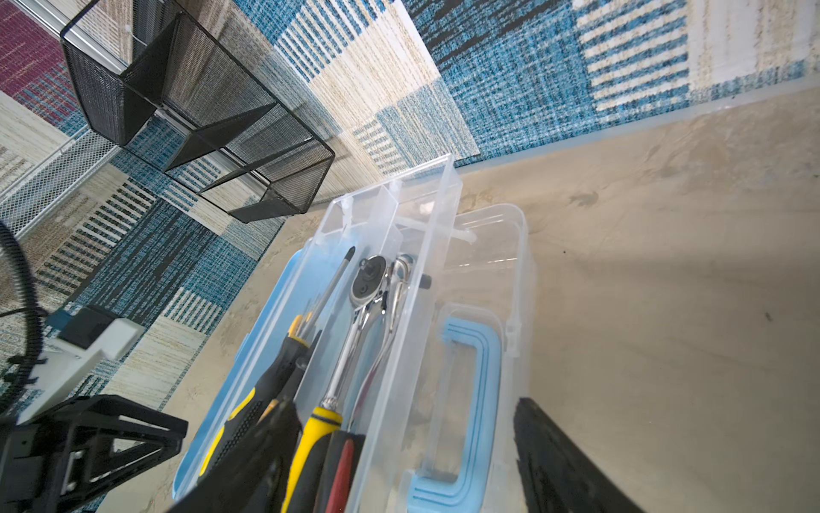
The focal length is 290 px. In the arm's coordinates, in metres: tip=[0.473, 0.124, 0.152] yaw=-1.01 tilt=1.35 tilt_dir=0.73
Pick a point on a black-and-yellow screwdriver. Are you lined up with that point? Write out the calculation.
Black-and-yellow screwdriver: at (246, 414)
Where the gripper would land, going straight down: (539, 489)
Error right in the picture ≈ -0.162 m
Error up in the picture ≈ 0.044 m
Picture right, in the arm's axes = (cos(yaw), sin(yaw)) = (cos(-1.01), sin(-1.01)) = (0.532, -0.847)
Picture up, in the arm's axes = (-sin(yaw), cos(yaw)) = (0.847, 0.532)
Move = error right * picture right + error up * picture up = -0.162 * (0.532, -0.847) + 0.044 * (0.847, 0.532) = (-0.049, 0.161) m
Target = tip + move = (0.473, 0.124) + (-0.049, 0.161) = (0.424, 0.285) m
Distance to move = sqrt((-0.049)^2 + 0.161^2) = 0.168 m
Lined up (within 0.02 m)? 0.168 >= 0.02, so no
